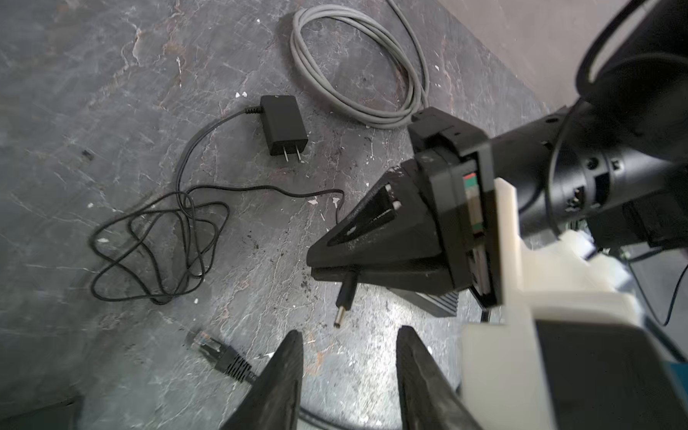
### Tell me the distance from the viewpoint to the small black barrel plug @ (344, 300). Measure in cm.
13.2 cm.

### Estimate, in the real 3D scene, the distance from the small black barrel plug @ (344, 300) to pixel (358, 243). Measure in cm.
2.8 cm.

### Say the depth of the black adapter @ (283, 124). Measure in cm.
24.5 cm.

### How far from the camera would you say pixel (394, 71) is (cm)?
37.5 cm.

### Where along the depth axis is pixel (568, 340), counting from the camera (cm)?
6.7 cm.

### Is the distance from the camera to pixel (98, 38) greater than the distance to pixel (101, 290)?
Yes.

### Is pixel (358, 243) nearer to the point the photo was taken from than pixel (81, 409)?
Yes.

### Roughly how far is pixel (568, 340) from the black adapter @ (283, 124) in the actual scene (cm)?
24.0 cm.

